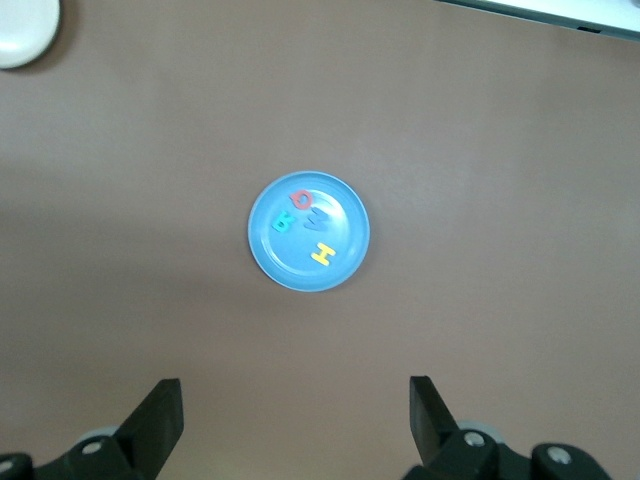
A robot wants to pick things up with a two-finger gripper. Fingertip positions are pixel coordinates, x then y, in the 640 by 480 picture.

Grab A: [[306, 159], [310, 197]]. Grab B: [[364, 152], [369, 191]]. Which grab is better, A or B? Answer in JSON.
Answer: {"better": "A", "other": "misses"}

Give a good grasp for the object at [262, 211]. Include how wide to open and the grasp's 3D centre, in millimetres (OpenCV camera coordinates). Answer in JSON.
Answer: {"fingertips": [[304, 261], [309, 300]], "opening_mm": 66, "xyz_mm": [-26, 67, 657]}

